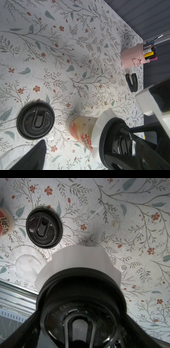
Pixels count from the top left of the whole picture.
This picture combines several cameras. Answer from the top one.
Estimate the left/right move needed to align the gripper with the leak-proof paper at pixel (97, 134). Measure in centimeters.
1.4 cm right
left or right to line up w/ the loose black lid at pixel (35, 120)?
left
How far in front of the tool tip does the loose black lid at pixel (35, 120) sit along the approach axis, ignoring sideways offset? Measure in centimeters.
12.4 cm
